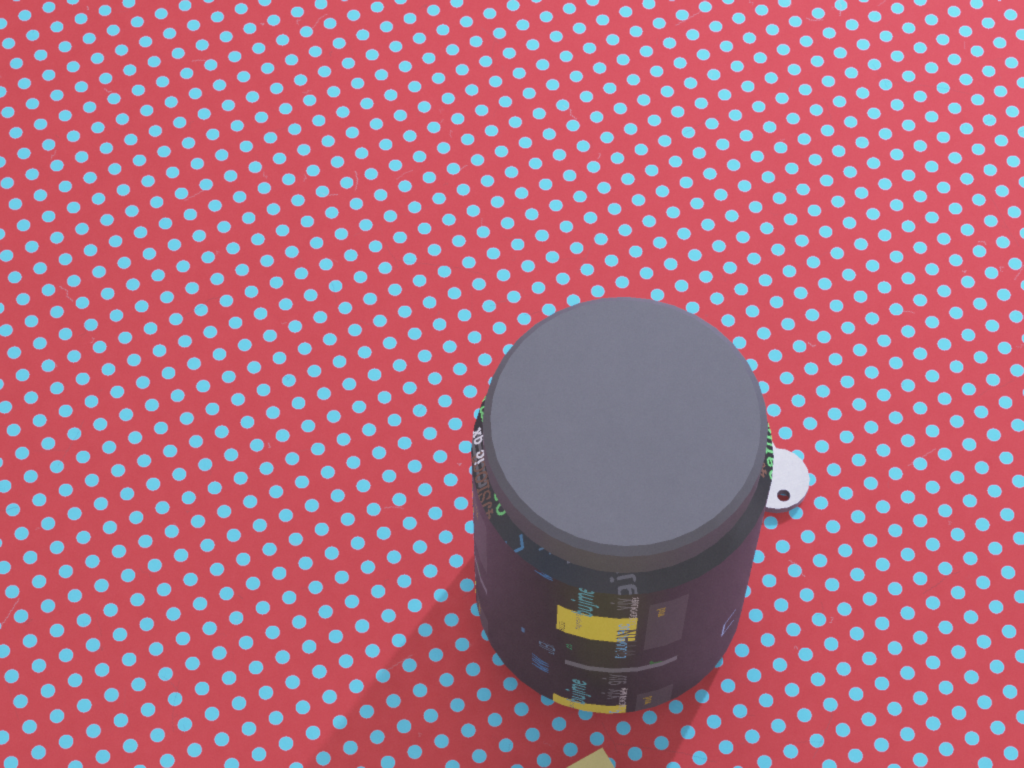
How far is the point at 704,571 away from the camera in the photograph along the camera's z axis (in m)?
0.651

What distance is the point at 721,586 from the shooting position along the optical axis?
2.202 ft

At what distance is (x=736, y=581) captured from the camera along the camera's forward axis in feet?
2.240

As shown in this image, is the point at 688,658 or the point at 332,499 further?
the point at 332,499

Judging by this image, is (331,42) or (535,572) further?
(331,42)

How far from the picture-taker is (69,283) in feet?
2.619

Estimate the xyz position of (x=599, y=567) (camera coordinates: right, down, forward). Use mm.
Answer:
(22, 45, 642)

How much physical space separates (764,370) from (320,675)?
0.163 metres

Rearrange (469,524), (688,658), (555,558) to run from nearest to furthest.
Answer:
(555,558) < (688,658) < (469,524)

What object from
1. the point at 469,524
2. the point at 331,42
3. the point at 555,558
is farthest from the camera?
the point at 331,42

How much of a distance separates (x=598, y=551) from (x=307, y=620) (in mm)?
145

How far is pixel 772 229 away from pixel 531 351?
0.174m

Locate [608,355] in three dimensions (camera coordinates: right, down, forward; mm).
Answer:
(24, -7, 655)

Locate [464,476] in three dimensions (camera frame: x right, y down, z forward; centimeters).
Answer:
(-1.4, 2.7, 77.1)

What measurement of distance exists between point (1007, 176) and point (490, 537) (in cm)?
24.3

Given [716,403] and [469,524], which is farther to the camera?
[469,524]

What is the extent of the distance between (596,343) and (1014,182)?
0.215 meters

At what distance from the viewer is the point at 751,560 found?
2.267ft

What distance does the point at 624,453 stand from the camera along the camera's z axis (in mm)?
643

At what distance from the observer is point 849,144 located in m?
0.820

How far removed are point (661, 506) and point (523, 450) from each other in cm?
3.7

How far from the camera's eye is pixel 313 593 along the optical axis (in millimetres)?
755

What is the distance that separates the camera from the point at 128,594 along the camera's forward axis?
29.72 inches
